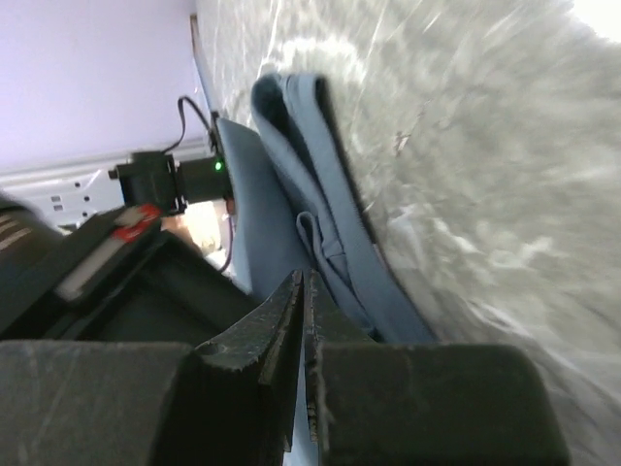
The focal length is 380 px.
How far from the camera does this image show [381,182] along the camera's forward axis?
0.486 ft

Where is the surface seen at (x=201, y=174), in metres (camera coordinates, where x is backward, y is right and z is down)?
(-0.504, -0.155, -0.075)

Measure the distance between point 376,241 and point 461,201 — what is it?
0.192ft

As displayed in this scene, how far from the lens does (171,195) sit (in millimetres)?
490

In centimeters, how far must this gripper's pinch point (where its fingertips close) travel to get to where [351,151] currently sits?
6.0

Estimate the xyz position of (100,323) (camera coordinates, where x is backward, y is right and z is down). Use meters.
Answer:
(-0.151, -0.087, 0.037)

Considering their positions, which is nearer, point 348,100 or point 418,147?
point 418,147

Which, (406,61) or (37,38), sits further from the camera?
(37,38)

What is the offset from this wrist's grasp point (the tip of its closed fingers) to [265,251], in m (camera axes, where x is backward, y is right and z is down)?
(-0.050, -0.022, -0.008)

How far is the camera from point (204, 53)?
59.4 cm

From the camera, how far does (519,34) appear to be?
8.0 centimetres

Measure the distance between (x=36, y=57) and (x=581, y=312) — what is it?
0.788 m

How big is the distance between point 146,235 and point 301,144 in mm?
90

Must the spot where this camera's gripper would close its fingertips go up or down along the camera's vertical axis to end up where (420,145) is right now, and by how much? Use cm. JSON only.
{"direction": "up", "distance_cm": 4.6}

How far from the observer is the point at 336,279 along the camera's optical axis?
18.5 cm

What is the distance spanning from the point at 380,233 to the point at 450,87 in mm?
69

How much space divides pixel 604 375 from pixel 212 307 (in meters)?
0.148

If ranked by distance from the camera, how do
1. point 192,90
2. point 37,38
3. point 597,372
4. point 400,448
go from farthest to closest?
1. point 192,90
2. point 37,38
3. point 597,372
4. point 400,448

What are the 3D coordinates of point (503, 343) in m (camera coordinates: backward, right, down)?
(-0.106, 0.052, 0.031)

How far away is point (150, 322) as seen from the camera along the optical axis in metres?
0.163

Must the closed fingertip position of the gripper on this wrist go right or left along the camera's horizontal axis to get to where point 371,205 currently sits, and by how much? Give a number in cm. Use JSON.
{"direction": "right", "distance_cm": 2.8}

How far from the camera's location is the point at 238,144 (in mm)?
226

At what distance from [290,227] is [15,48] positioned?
65.5cm

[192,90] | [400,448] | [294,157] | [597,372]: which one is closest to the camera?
[400,448]

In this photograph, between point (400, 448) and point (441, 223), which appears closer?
point (400, 448)

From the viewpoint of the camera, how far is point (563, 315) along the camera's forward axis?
0.084m

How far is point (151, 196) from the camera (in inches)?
18.64
